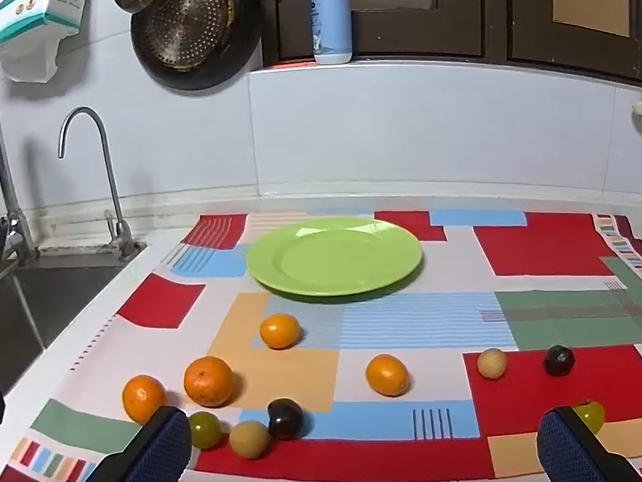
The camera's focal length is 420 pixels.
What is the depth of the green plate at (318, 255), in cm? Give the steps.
True size ≈ 21.7 cm
Opposite edges: (246, 258), (422, 254)
Size in the image = √((422 - 246)² + (258 - 254)²) = 176 px
Depth = focal length · true size / size in the image = 420 · 21.7 / 176 = 51.8 cm
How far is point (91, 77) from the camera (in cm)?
55.5
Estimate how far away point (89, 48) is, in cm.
52.8
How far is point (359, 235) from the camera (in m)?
0.58
